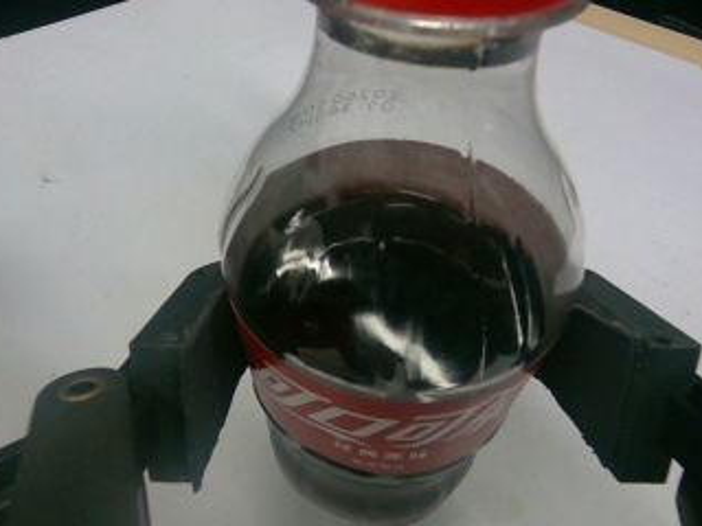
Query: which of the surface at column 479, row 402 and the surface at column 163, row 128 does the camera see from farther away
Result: I'd go with the surface at column 163, row 128.
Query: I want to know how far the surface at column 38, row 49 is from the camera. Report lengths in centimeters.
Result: It's roughly 36.9 centimeters from the lens.
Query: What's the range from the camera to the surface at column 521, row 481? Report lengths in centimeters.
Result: The surface at column 521, row 481 sits about 17.2 centimeters away.
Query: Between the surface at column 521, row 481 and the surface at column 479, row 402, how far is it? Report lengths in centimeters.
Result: Straight line: 12.2 centimeters.
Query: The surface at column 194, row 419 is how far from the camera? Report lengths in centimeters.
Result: Close to 7.2 centimeters.
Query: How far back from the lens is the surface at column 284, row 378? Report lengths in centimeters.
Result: Its depth is about 7.4 centimeters.
